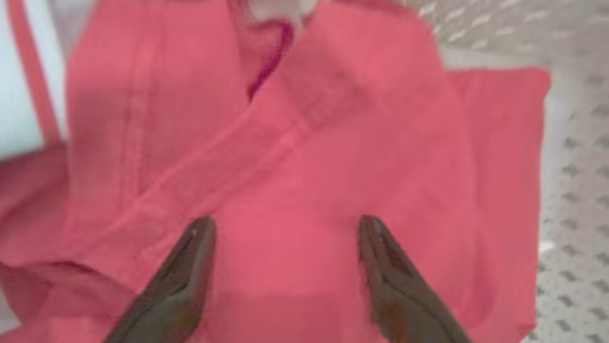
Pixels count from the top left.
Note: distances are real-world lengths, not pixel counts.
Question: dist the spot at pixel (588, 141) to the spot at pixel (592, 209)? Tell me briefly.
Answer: 3.1 cm or so.

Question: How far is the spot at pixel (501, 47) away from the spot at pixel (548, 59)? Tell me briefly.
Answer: I get 1.9 cm.

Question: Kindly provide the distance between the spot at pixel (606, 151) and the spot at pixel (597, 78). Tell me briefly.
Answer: 3.2 cm

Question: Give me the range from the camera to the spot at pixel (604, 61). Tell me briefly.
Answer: Roughly 13.5 cm from the viewpoint.

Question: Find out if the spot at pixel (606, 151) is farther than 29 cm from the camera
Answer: no

